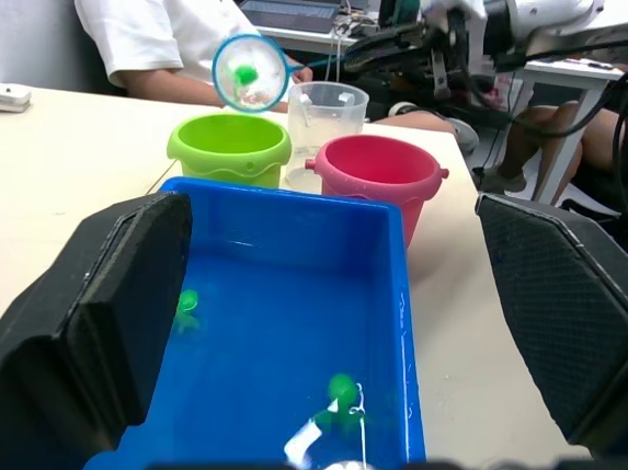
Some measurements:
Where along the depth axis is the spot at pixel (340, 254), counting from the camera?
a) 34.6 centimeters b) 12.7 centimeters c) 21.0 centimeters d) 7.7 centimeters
a) 34.6 centimeters
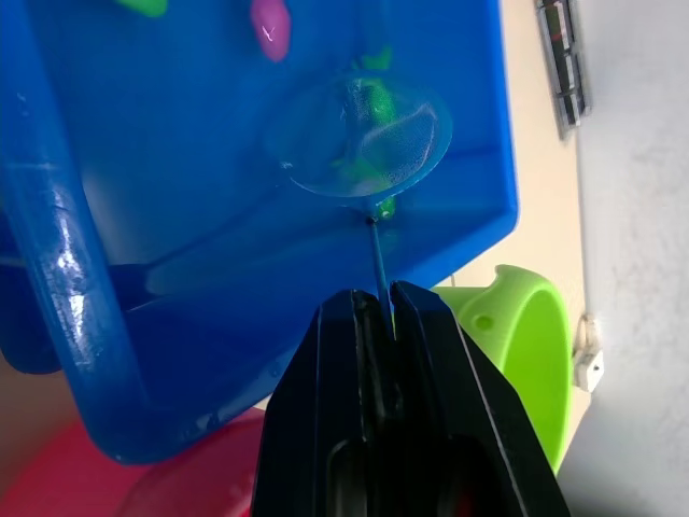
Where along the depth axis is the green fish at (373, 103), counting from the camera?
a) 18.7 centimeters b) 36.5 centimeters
a) 18.7 centimeters
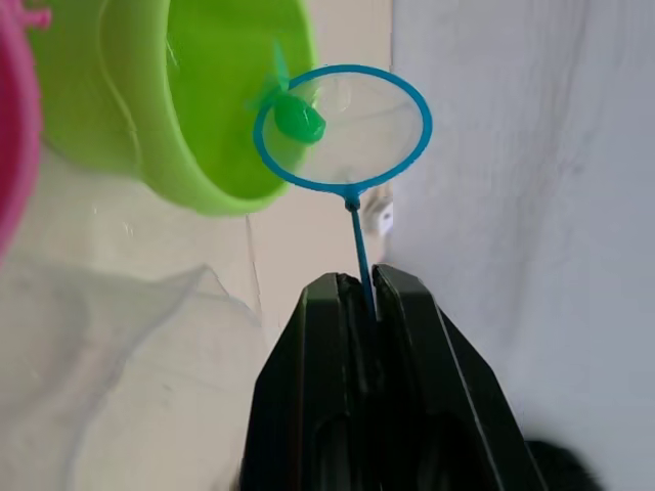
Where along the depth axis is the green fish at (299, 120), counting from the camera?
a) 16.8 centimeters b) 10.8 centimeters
a) 16.8 centimeters
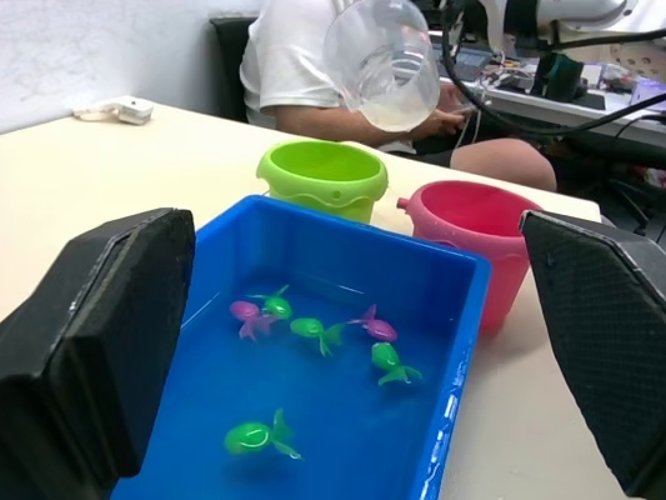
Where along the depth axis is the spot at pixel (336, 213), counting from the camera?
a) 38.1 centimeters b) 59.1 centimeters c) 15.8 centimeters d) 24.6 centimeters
a) 38.1 centimeters
